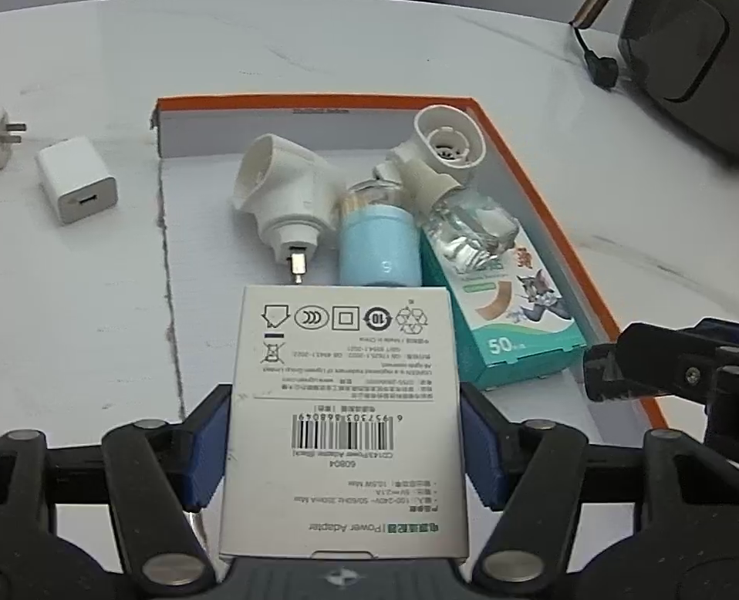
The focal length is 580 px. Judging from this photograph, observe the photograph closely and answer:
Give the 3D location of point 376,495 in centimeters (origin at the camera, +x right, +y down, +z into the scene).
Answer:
(0.2, 4.5, 12.7)

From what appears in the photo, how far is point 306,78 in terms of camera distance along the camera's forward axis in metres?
0.47

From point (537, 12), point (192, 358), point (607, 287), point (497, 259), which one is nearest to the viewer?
point (192, 358)

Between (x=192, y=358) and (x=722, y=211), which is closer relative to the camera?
(x=192, y=358)

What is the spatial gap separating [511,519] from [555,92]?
22.61 inches

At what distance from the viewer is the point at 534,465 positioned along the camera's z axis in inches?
3.54

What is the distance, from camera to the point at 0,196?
12.76 inches

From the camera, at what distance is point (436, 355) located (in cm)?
14.8

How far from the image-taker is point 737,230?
19.39 inches

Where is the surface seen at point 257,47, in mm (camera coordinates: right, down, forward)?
(-103, -233, 489)

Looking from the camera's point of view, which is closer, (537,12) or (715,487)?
(715,487)

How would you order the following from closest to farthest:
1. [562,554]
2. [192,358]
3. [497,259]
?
[562,554], [192,358], [497,259]

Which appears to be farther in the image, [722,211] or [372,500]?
[722,211]

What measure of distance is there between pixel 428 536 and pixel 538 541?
0.194 ft

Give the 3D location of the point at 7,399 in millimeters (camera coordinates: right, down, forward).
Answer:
(-185, 54, 251)

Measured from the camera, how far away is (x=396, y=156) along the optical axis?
0.37m

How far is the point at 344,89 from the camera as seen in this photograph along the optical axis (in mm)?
471

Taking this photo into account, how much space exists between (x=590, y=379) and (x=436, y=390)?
0.261ft

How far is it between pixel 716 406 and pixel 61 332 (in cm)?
29.8

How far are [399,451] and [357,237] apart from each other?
0.20 metres

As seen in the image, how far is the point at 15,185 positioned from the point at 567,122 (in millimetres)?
488

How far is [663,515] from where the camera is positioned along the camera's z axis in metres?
0.07

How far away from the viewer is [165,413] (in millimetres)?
270
